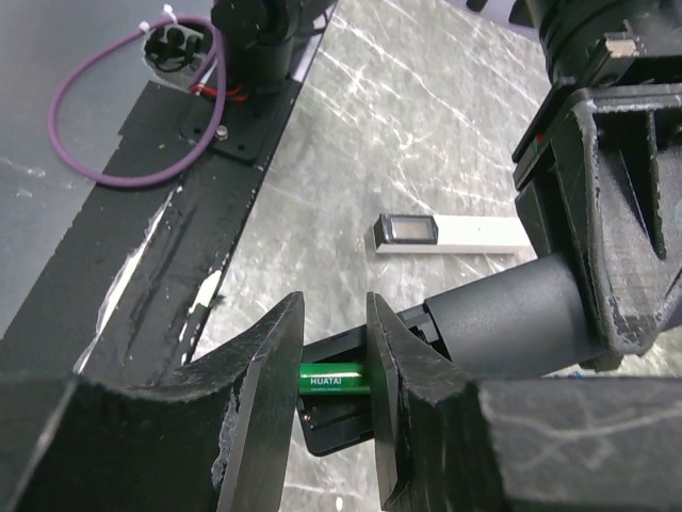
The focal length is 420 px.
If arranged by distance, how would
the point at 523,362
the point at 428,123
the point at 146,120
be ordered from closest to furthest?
the point at 523,362 < the point at 146,120 < the point at 428,123

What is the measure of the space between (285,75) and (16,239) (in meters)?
0.262

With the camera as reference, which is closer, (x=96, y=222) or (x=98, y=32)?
(x=96, y=222)

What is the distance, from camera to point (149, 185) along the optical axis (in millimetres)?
343

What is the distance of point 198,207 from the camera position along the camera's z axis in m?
0.351

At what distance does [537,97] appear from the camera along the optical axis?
0.526 metres

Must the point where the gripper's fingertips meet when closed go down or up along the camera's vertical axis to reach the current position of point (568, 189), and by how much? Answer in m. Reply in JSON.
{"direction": "up", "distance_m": 0.041}

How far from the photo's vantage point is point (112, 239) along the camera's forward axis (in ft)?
1.049

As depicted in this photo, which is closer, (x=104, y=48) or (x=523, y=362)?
(x=523, y=362)

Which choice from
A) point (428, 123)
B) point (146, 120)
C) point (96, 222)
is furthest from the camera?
point (428, 123)

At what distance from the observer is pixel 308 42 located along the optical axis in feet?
1.490

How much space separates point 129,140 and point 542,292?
13.66 inches

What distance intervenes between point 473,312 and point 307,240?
243 millimetres

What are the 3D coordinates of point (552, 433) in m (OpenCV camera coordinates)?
(0.015, 0.013, 0.031)

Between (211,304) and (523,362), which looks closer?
(523,362)

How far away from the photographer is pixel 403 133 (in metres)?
0.444

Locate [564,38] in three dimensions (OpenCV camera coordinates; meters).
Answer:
(0.094, -0.093, 0.181)

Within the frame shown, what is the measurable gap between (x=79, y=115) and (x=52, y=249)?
12.1 cm

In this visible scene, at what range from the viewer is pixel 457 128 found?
46.8cm

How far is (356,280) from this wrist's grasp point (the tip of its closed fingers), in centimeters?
21.8

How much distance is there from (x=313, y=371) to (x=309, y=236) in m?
0.245

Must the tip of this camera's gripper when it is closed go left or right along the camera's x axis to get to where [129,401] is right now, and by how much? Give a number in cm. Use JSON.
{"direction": "left", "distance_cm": 1.6}

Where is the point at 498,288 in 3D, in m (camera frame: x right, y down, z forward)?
(0.052, 0.012, 0.145)

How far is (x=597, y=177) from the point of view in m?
0.136

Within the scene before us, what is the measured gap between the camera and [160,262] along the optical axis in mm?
325

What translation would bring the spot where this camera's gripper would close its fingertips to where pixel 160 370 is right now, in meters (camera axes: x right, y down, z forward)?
(-0.129, 0.065, 0.149)

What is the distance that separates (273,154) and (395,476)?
0.360 metres
